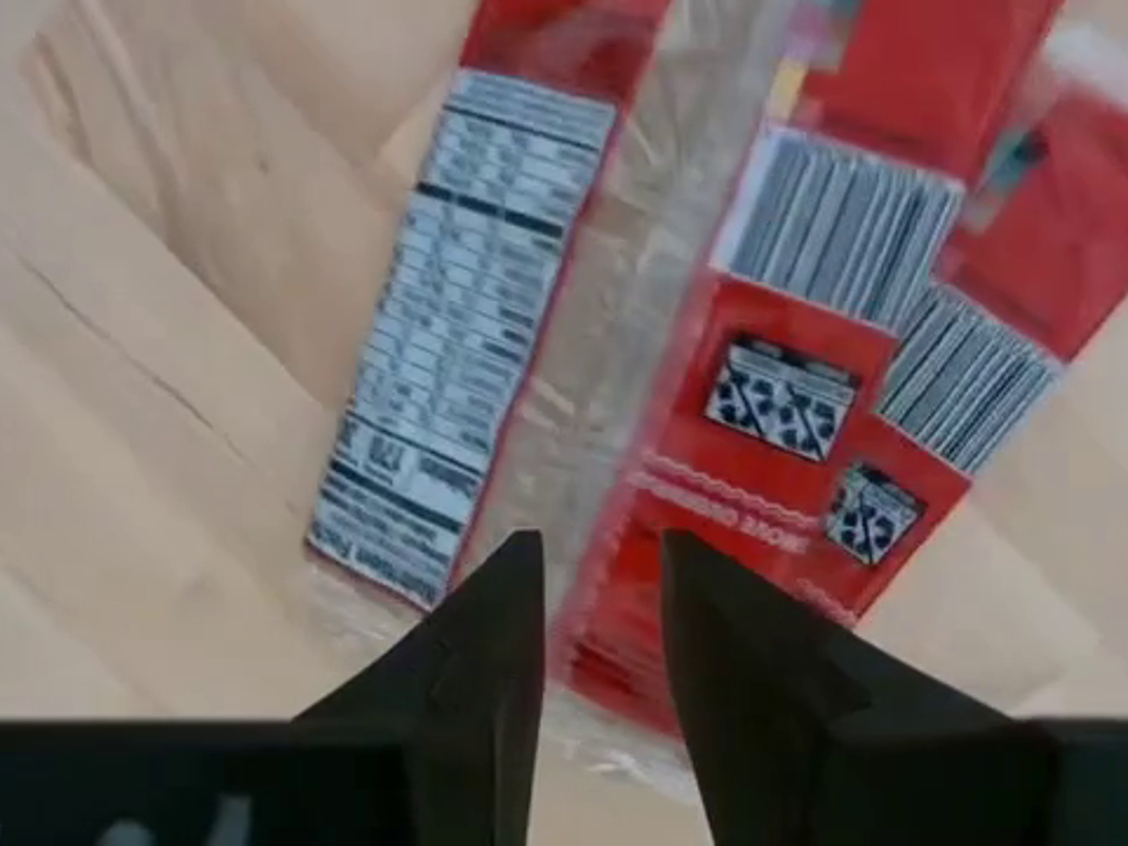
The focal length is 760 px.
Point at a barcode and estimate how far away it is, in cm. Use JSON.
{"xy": [974, 374], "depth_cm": 14.6}
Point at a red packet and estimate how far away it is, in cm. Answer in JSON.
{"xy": [555, 50], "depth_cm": 14.1}
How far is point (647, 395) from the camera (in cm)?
13.8
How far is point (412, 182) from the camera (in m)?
0.169
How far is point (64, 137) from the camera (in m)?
0.179
